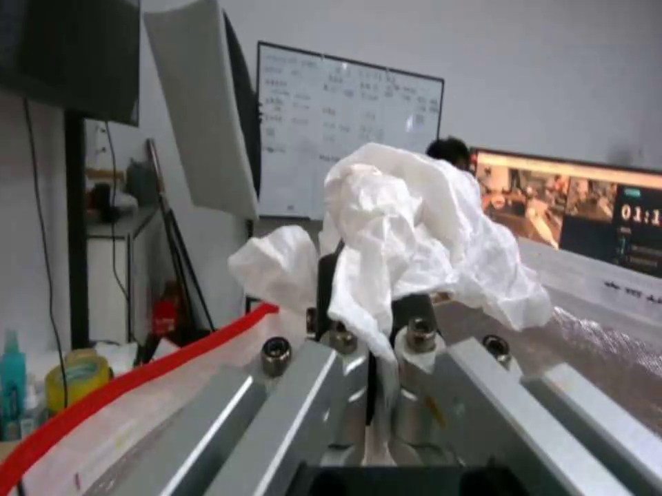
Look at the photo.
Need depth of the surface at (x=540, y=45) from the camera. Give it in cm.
Close to 305 centimetres.
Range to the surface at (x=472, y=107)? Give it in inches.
Looks like 118 inches.
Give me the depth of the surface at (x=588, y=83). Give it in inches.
Roughly 129 inches from the viewpoint.
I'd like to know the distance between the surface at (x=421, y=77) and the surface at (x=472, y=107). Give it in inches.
~22 inches
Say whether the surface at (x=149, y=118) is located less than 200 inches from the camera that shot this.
Yes
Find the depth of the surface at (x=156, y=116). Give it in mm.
It's roughly 2409 millimetres from the lens.
